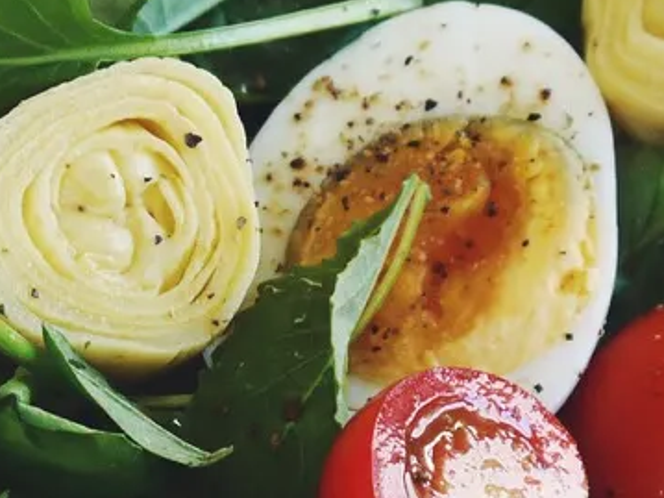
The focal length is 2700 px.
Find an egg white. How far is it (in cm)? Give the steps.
Location: (435, 93)
Edge pixels: (317, 67), (616, 241)
Span in the image = √((616 - 317)² + (241 - 67)²) = 346 px
Real span ≈ 3.7 cm
Depth = focal length × real span / span in the image = 2700 × 3.7 / 346 = 28.9 cm
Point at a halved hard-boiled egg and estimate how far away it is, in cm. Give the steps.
Location: (479, 182)
Edge pixels: (361, 37), (572, 385)
Span in the image = √((572 - 361)² + (385 - 37)²) = 407 px
Real span ≈ 4.3 cm
Depth = focal length × real span / span in the image = 2700 × 4.3 / 407 = 28.5 cm
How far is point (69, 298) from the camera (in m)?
0.268
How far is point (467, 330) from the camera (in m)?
0.278
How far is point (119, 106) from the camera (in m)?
0.269
